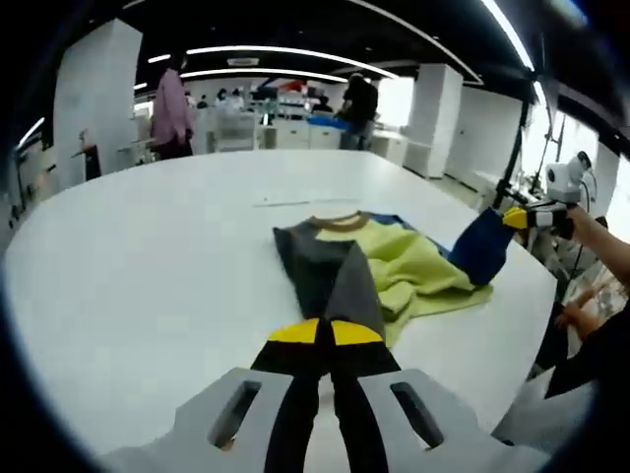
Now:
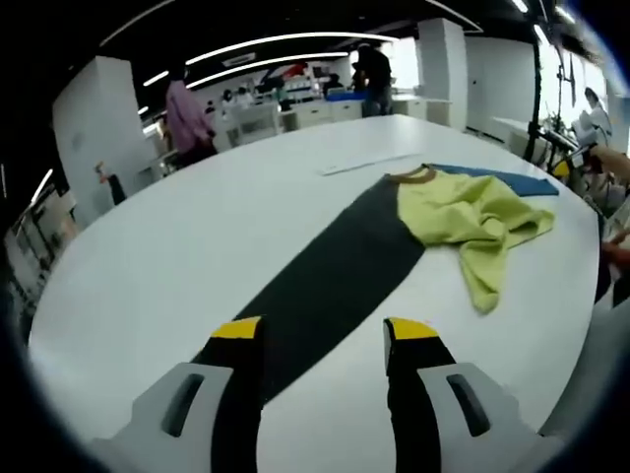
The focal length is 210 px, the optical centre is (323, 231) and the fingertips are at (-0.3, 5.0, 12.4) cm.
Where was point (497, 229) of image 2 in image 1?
[401, 296]
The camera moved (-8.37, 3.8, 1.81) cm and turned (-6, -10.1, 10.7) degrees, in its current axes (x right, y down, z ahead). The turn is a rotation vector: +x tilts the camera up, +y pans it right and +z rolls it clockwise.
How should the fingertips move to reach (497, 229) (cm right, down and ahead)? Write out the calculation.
In image 1: (401, 296)
Lens distortion: too large to triangulate
Depth by eye ~ 21.6 cm
Right of the camera ~ 24.1 cm
Down from the camera ~ -0.4 cm
From the fingertips = (right, down, depth) - fingertips = (24.1, -0.4, 21.6) - (-0.3, 5.0, 12.4) = (24.4, -5.4, 9.2) cm
If I closed now, would that point be between the fingertips? no
